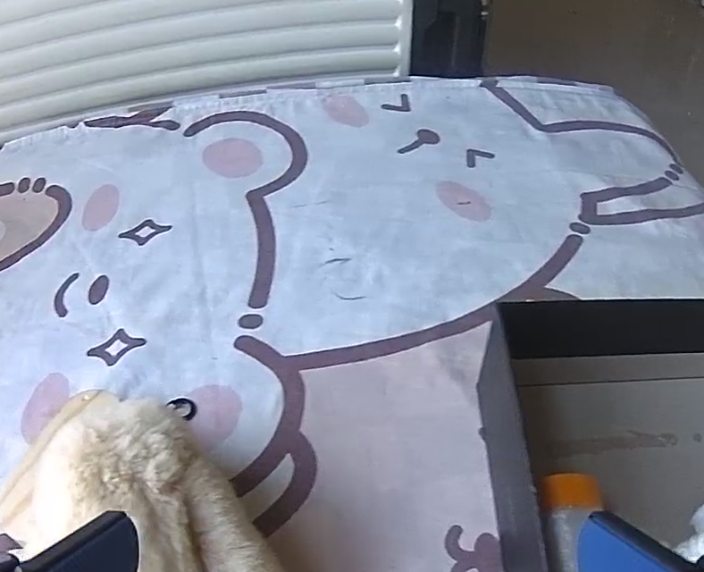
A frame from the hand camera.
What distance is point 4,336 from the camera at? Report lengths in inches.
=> about 15.6 inches
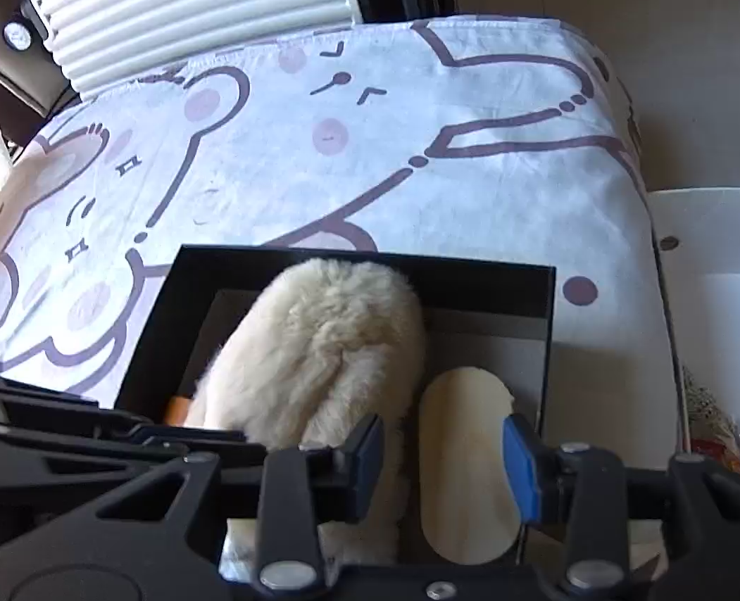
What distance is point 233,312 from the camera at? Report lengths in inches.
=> about 12.5 inches
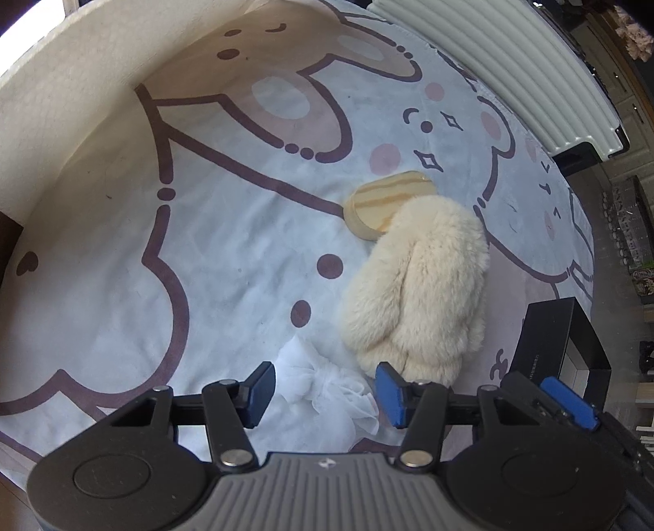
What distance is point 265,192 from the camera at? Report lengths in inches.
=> about 9.2 inches
